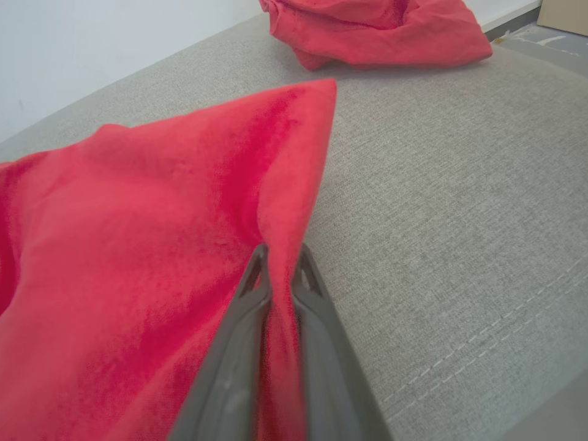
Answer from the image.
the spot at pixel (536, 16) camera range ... 87 cm
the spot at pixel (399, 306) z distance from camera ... 13 cm
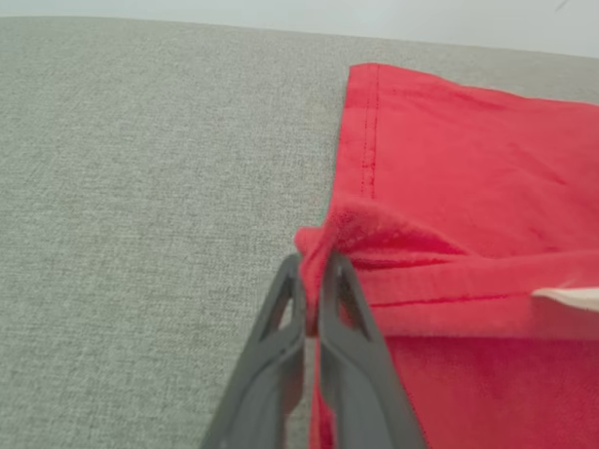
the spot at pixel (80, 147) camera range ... 22 cm
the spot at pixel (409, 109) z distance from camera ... 26 cm
